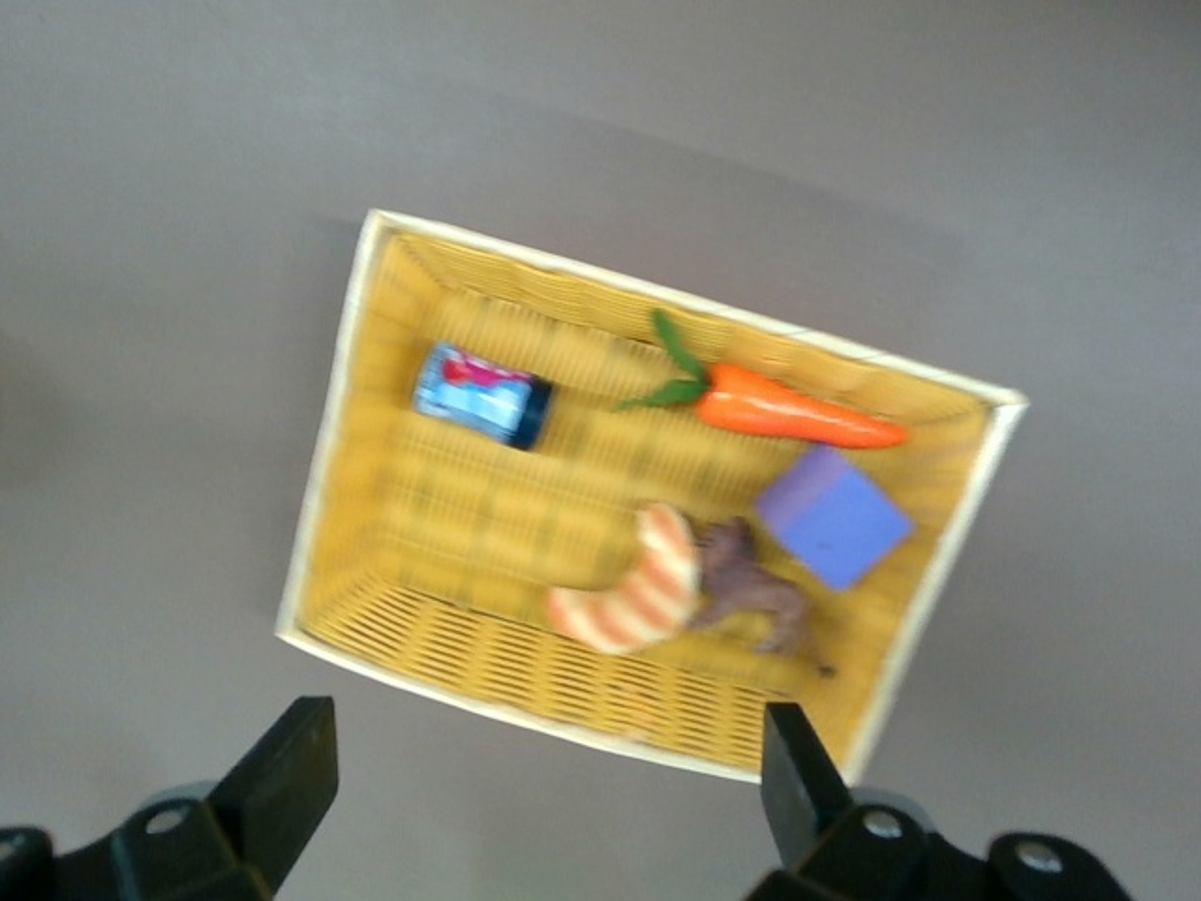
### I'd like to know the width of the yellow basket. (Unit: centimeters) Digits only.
38.8

